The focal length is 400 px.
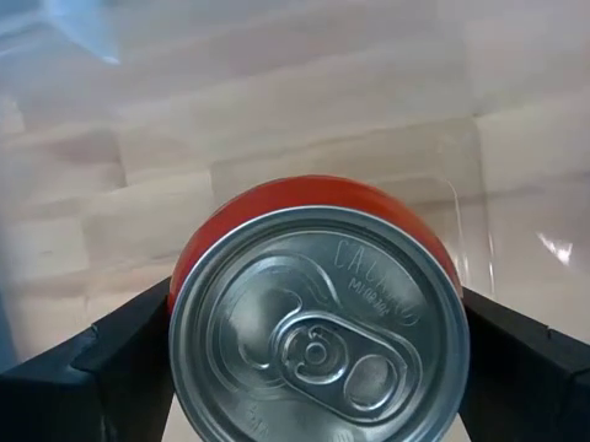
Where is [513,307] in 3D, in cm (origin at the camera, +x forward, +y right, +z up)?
(20.8, 11.1, -4.4)

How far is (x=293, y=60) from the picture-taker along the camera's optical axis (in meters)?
0.204

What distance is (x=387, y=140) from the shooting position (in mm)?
204

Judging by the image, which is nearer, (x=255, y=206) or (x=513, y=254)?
(x=255, y=206)

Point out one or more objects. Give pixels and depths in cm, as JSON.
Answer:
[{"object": "red can", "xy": [318, 325], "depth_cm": 8.1}]

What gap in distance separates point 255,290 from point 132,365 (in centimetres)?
2.7

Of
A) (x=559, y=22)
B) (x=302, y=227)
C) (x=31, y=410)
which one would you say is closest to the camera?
(x=31, y=410)

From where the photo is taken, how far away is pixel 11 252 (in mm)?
236

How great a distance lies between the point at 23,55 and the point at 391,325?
25.1 centimetres

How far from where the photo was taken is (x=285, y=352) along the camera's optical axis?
0.267 feet

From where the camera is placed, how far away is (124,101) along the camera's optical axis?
216mm

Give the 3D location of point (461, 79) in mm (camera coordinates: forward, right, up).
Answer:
(197, 80, 69)

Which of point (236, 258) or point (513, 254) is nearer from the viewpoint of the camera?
point (236, 258)

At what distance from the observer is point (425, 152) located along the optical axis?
7.99 inches

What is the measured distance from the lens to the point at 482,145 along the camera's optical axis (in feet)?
0.655

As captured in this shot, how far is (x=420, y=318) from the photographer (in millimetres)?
80

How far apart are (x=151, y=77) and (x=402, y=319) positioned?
19.2 centimetres

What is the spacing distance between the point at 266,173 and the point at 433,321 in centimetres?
14.6
